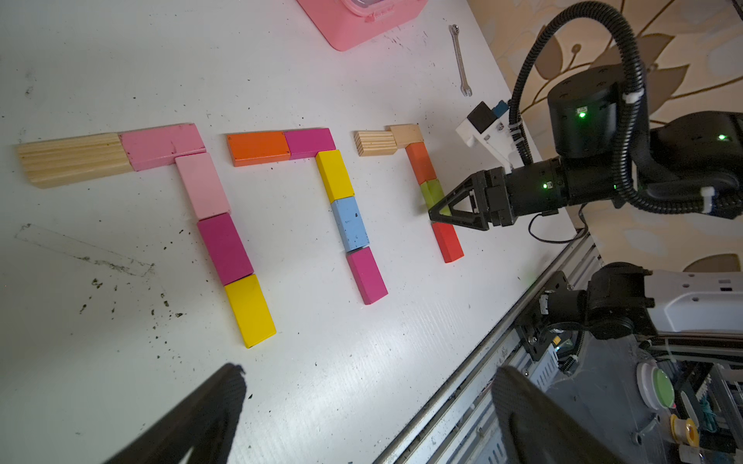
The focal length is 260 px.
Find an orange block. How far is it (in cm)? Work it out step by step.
Location: (254, 147)
Edge pixels: (257, 132), (260, 163)
Size in the image = √((260 − 257)² + (163 − 132)²) = 31 px
Actual size ≈ 3.3 cm
Distance from the camera = focal length × actual size / size in the image = 260 × 3.3 / 31 = 27.7 cm
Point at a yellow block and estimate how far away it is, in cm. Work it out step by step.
Location: (249, 305)
Edge pixels: (239, 280), (261, 341)
Size in the image = √((261 − 239)² + (341 − 280)²) = 65 px
Actual size ≈ 5.7 cm
Distance from the camera = focal length × actual size / size in the image = 260 × 5.7 / 65 = 22.8 cm
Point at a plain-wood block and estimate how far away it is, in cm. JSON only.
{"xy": [63, 161], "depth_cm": 20.6}
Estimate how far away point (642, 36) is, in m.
0.486
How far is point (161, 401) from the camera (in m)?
0.208
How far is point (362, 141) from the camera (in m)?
0.357
